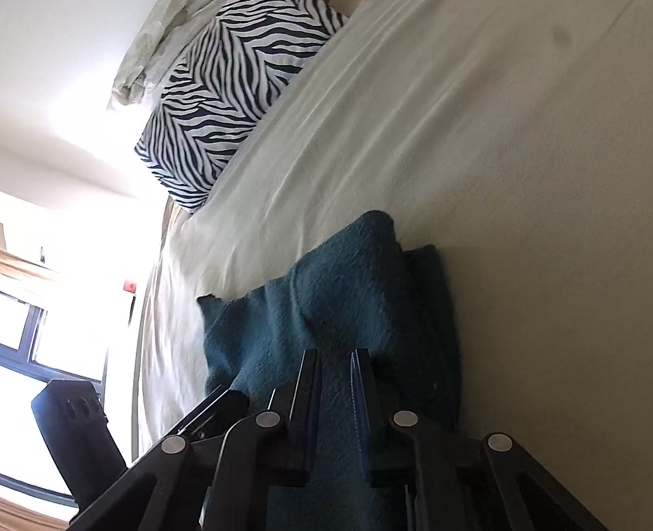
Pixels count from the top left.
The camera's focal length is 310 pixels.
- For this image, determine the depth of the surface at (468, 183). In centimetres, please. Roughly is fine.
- Approximately 16 cm.
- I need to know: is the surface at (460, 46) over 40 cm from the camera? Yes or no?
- No
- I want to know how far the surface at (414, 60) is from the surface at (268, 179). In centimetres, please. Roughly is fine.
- Somewhere around 24 cm.
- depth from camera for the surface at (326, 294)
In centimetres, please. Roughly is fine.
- The surface at (326, 294) sits about 17 cm away.
